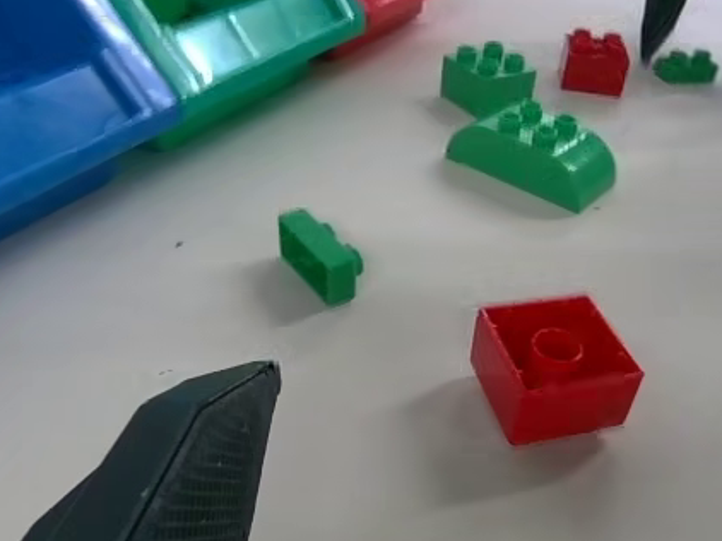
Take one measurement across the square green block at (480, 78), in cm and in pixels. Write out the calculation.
True size ≈ 4.2 cm
Endpoints: (441, 95), (525, 60)
Size in the image = √((525 − 441)² + (95 − 60)²) = 91 px
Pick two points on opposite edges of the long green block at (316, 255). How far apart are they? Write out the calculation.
True size ≈ 1.6 cm
Endpoints: (299, 273), (336, 237)
Size in the image = √((336 − 299)² + (273 − 237)²) = 52 px
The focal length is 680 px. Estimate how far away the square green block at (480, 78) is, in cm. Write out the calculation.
Distance = focal length × true size ÷ size in the image = 680 × 4.2 ÷ 91 = 31.4 cm
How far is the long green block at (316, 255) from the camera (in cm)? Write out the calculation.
Distance = focal length × true size ÷ size in the image = 680 × 1.6 ÷ 52 = 20.9 cm
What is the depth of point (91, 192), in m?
0.23
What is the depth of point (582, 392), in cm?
15.6
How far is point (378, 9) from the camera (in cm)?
31.2
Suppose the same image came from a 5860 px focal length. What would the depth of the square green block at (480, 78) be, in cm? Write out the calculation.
Distance = focal length × true size ÷ size in the image = 5860 × 4.2 ÷ 91 = 270.5 cm
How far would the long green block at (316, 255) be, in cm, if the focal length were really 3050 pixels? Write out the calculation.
Distance = focal length × true size ÷ size in the image = 3050 × 1.6 ÷ 52 = 93.8 cm
